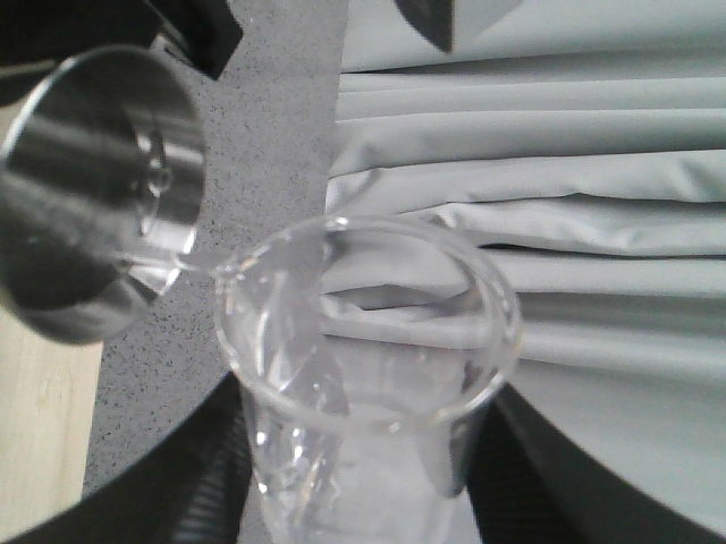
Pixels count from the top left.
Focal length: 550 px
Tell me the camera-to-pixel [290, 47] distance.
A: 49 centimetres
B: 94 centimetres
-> A
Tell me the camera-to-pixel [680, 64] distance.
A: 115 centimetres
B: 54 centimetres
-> B
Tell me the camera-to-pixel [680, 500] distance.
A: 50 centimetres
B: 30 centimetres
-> A
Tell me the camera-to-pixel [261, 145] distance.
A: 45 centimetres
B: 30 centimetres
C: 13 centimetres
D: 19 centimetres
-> A
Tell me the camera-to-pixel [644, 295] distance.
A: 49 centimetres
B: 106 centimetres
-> A
